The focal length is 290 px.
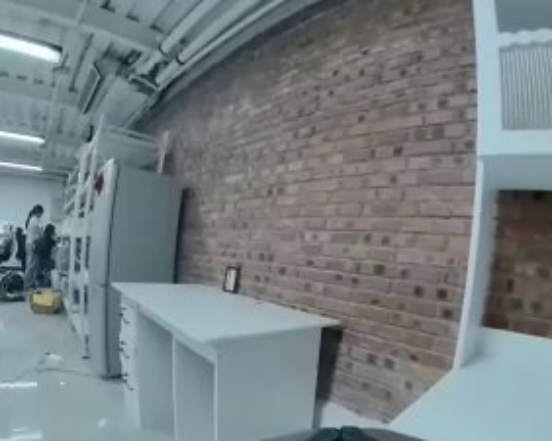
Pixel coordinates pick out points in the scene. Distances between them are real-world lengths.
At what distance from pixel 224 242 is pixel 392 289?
1.188 meters

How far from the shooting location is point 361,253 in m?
1.161

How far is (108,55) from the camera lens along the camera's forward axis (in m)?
2.926

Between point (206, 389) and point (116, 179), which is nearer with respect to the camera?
point (206, 389)

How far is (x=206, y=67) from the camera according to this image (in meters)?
2.676

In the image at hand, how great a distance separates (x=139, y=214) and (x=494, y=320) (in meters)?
2.207

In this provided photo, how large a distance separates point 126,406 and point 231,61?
2.508 meters

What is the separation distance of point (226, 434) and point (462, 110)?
137.4 cm

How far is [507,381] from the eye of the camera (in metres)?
0.445

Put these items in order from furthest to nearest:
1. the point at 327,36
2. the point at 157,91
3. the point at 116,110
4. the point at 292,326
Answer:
the point at 116,110
the point at 157,91
the point at 327,36
the point at 292,326

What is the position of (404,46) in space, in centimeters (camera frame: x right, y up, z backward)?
(52.2, 80.0, -119.3)

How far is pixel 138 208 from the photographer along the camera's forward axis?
7.006ft

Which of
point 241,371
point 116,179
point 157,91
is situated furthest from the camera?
point 157,91

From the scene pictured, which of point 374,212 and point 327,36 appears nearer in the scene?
point 374,212

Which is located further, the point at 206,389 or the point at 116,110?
the point at 116,110

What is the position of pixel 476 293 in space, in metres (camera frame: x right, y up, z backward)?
(0.502, -0.166, -0.617)

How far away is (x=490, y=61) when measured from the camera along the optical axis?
0.614 m

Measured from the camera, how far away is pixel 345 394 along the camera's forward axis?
106.9cm

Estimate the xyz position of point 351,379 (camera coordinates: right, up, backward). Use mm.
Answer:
(295, -649, -1066)

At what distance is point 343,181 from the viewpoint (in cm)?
129.9

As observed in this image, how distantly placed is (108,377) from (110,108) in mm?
3046

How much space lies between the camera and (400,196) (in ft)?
3.536

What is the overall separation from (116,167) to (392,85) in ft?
5.899
